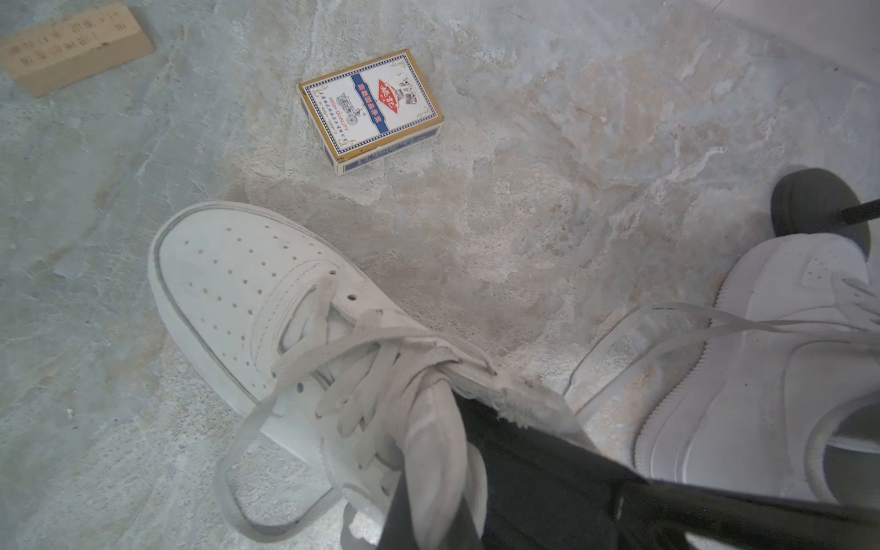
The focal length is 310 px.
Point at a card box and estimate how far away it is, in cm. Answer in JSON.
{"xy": [371, 112], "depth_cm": 21.5}
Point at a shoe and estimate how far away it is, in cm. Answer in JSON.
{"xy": [228, 267], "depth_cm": 15.0}
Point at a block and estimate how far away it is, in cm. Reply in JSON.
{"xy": [71, 48], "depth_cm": 18.5}
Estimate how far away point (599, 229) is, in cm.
25.4
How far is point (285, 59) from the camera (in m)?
0.22
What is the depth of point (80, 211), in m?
0.18
